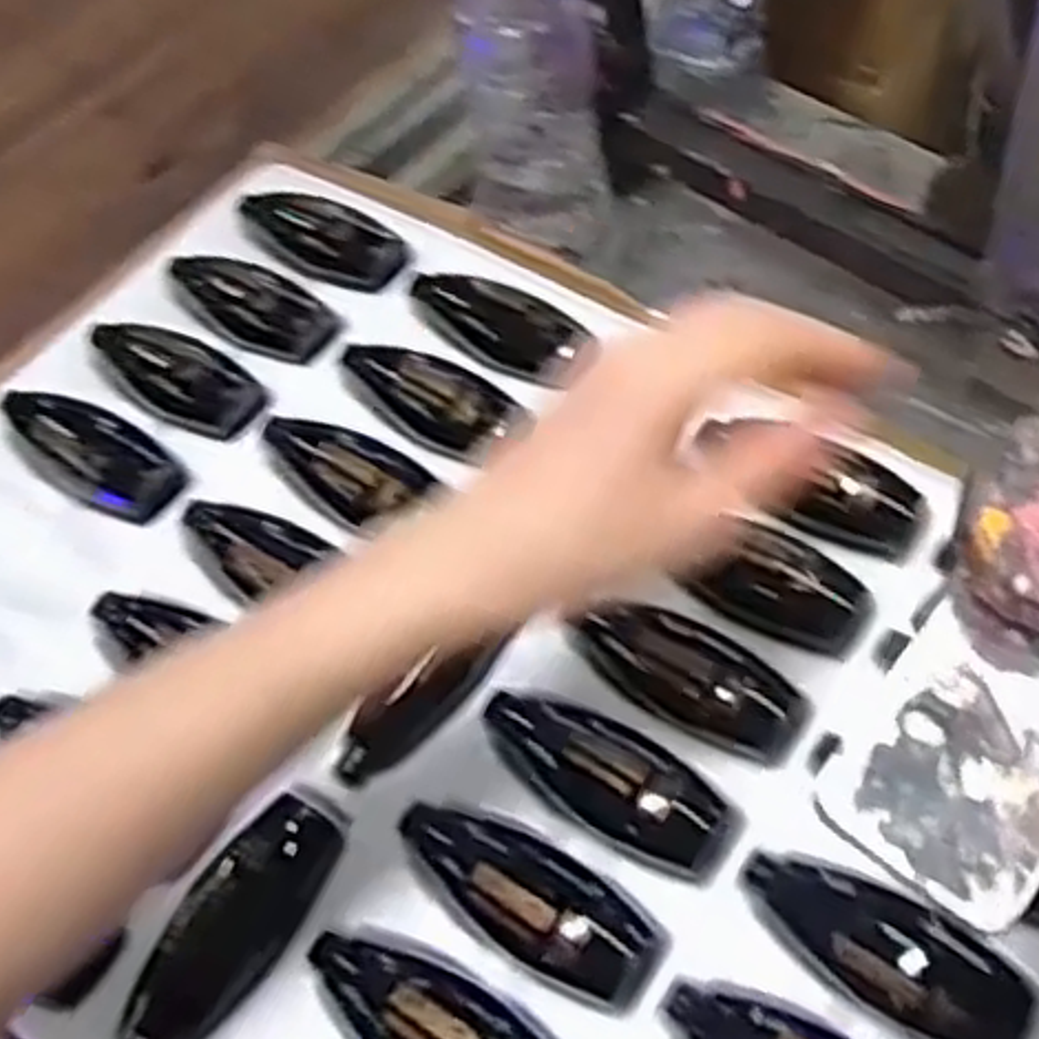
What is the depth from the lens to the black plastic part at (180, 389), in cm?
59.4
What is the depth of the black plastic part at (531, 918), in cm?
44.9
